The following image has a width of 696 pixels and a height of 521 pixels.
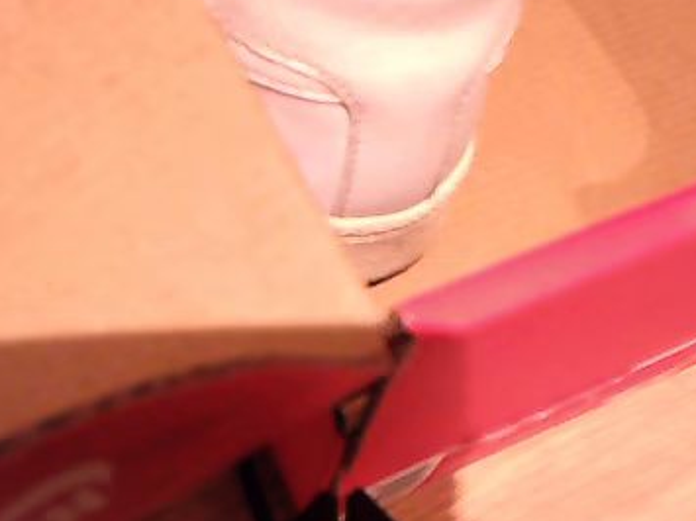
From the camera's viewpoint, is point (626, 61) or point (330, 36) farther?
point (626, 61)

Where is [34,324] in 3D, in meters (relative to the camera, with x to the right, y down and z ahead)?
(-0.037, 0.007, 0.103)

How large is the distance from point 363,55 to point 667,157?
124 mm

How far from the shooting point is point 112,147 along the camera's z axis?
10.8 cm

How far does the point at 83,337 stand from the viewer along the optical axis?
0.100 metres

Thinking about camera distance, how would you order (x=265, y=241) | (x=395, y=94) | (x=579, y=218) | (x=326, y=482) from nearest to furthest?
(x=265, y=241)
(x=326, y=482)
(x=395, y=94)
(x=579, y=218)

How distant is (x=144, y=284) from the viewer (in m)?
0.101

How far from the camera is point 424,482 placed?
0.199m

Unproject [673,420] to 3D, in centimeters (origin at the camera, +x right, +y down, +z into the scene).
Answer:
(7.9, 3.9, 21.7)

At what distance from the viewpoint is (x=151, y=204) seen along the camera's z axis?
0.104m

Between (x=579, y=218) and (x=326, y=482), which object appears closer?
(x=326, y=482)

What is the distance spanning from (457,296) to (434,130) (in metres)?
0.085

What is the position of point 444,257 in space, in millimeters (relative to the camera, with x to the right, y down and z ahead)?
(24, -1, 228)

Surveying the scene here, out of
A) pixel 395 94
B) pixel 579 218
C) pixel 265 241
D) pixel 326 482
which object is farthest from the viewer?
pixel 579 218

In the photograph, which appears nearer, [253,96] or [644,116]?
[253,96]

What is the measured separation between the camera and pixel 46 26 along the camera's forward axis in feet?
0.382

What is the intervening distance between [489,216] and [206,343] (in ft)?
0.492

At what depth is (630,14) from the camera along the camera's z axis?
273mm

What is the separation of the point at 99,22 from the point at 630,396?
0.158 meters

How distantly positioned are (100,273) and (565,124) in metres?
0.178

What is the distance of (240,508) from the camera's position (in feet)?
0.638

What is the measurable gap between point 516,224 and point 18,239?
0.500 ft

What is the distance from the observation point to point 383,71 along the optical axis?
163 mm
